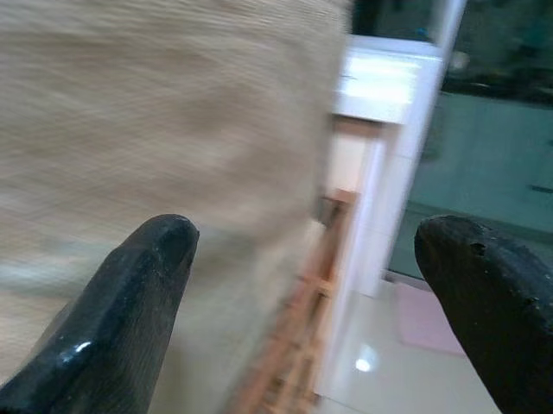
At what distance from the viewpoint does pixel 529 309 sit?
0.061m

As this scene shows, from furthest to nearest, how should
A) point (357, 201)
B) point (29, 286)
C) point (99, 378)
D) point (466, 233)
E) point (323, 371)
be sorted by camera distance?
point (323, 371)
point (357, 201)
point (29, 286)
point (466, 233)
point (99, 378)

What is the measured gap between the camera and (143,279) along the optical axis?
68 millimetres

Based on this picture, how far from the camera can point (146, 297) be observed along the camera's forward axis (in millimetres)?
68

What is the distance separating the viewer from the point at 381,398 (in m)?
0.906

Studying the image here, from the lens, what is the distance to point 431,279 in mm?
93

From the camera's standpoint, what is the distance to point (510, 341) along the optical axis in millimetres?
66

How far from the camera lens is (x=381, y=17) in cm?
95.2

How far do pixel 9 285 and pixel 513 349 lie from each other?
13.2 cm

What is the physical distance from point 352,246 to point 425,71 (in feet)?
1.857

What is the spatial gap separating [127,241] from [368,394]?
1.013 m

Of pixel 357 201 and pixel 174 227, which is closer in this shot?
pixel 174 227

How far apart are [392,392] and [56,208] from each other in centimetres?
102.8

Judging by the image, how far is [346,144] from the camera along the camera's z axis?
600 millimetres

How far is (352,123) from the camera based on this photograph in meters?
0.583

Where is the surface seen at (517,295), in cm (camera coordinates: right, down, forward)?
(4.4, 1.8, 6.3)

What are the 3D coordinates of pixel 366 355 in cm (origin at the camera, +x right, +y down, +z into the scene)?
(25.1, 43.9, 97.1)

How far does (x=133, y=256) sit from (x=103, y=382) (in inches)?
0.93

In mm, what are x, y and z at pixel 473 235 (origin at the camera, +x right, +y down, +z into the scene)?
(45, 8, 78)

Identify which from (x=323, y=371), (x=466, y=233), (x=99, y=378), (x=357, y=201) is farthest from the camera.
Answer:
(x=323, y=371)

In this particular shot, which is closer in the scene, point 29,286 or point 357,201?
point 29,286

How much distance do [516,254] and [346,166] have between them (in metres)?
0.556

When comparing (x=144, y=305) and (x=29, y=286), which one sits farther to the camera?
(x=29, y=286)
